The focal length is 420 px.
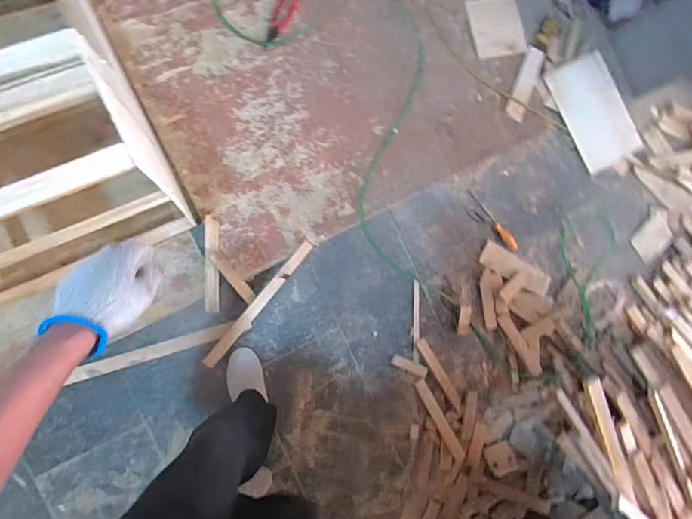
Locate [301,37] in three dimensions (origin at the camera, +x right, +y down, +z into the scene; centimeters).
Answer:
(-13.3, -66.3, 124.9)

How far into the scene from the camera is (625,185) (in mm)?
1450

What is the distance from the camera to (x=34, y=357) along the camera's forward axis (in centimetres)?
37.7

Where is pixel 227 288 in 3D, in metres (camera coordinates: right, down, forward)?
(-0.333, 0.082, 1.175)

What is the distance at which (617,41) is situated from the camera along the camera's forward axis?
1.414 m

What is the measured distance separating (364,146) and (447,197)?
31.1 cm

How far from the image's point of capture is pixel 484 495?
49.57 inches

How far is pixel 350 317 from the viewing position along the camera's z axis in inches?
49.79

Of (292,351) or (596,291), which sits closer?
(292,351)

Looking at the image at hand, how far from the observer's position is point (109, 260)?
1.469 ft

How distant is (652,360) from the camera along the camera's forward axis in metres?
1.240

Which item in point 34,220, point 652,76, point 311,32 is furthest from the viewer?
point 652,76

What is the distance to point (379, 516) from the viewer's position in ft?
4.022

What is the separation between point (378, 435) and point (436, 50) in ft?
3.916

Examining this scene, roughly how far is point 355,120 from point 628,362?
1.115 m

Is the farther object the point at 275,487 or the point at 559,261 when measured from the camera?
the point at 559,261

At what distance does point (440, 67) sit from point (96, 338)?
4.121 ft

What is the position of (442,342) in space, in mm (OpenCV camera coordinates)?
(301, 260, 1305)

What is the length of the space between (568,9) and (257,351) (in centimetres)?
152.8

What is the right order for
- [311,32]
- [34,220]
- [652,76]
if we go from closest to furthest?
[34,220] < [311,32] < [652,76]

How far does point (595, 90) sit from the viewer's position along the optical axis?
140.6 centimetres

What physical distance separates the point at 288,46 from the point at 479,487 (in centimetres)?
144.5

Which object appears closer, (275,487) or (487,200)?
(275,487)
